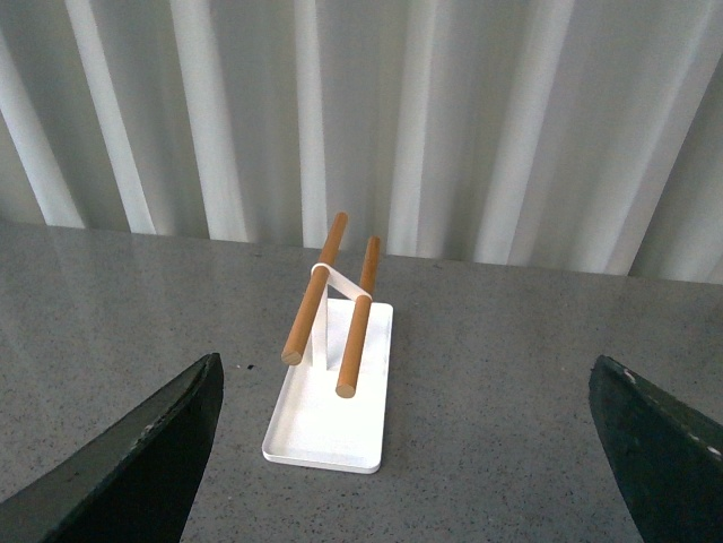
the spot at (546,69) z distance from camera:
553 millimeters.
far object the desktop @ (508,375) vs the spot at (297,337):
The desktop @ (508,375).
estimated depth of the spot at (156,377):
488 millimeters.
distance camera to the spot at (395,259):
738 millimeters.
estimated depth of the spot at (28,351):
516 millimeters.
